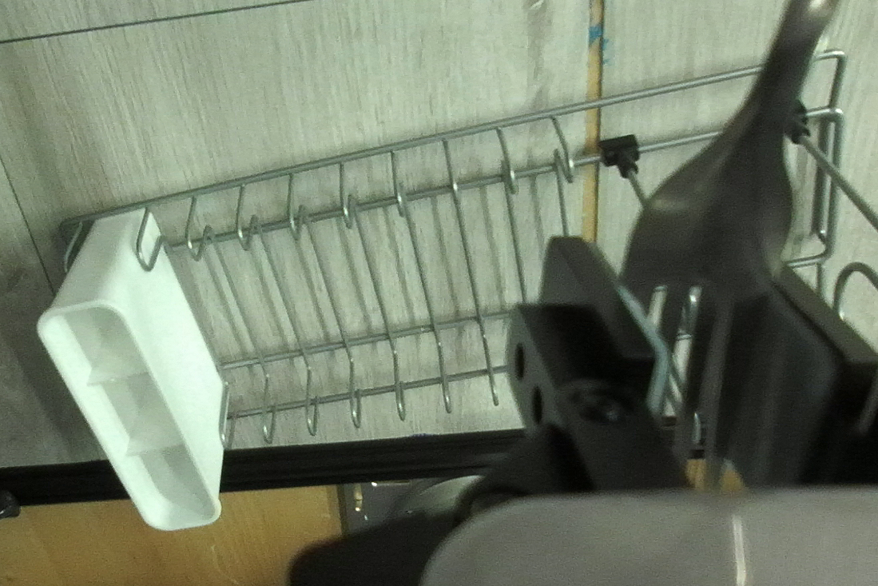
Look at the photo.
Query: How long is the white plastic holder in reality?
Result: 16.7 centimetres
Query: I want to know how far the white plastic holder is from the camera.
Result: 40.5 centimetres
